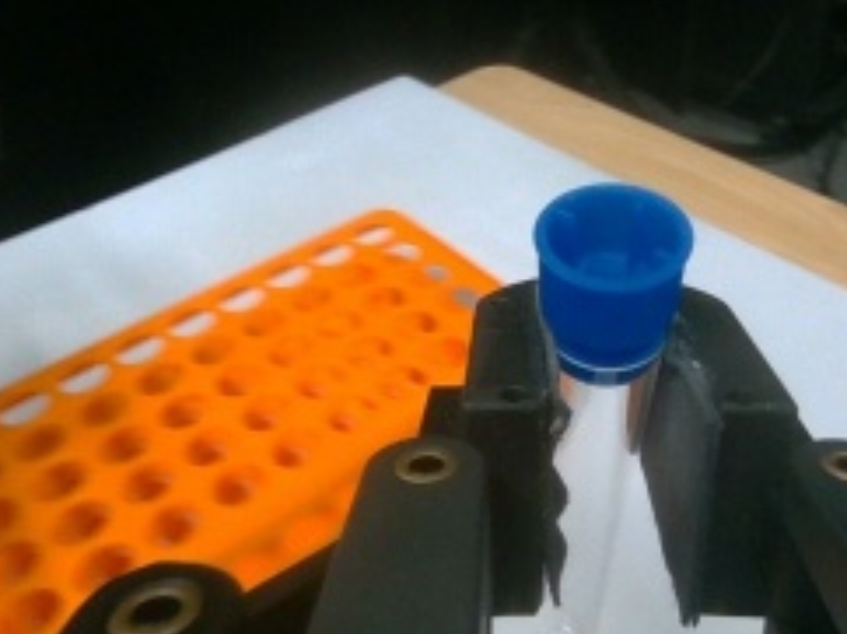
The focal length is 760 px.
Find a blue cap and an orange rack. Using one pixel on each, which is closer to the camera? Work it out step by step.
Blue cap: at (610, 232), depth: about 7.4 cm
Orange rack: at (180, 446), depth: about 26.7 cm
Comparison: 7.4 < 26.7
Answer: blue cap
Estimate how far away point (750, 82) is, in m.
1.506
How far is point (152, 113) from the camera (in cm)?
106.8
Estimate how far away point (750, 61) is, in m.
1.482
